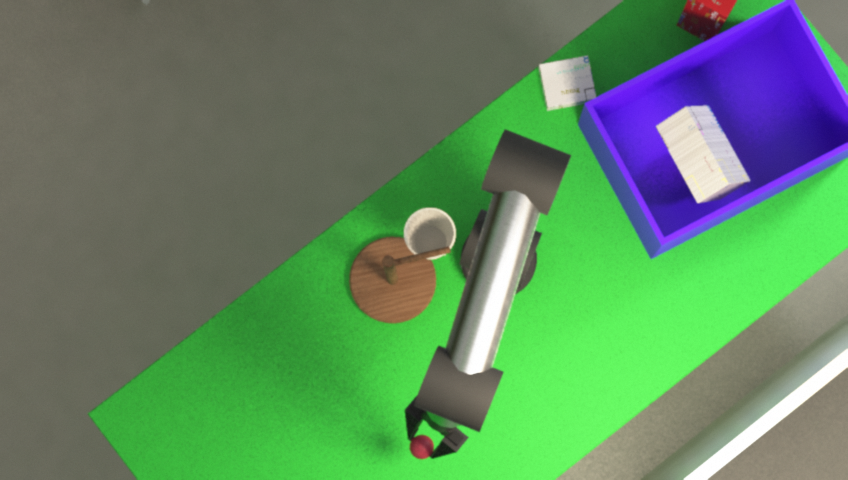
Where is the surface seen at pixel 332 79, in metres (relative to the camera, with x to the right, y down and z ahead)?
(-0.187, -0.327, 3.918)

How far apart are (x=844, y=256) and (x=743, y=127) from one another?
2.329ft

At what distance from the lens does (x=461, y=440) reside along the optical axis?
2978 mm

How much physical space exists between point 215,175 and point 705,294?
114.4cm

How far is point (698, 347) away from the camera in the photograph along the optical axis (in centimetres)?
320.1

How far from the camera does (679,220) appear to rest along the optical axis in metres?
3.229

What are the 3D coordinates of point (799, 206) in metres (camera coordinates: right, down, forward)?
(0.632, -0.056, 3.233)

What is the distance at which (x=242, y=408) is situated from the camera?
10.490ft

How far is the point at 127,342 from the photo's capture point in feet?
12.623

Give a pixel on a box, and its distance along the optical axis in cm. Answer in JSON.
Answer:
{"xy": [702, 153], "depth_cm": 306.6}

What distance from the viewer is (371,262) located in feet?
10.548

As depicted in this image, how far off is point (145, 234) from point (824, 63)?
1465 millimetres

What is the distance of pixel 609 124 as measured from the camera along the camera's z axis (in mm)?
3254

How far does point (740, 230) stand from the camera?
10.591 ft

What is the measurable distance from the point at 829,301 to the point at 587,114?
0.963m

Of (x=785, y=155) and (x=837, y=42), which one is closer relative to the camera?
(x=785, y=155)

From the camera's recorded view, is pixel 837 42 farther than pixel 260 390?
Yes

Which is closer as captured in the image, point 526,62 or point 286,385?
point 286,385
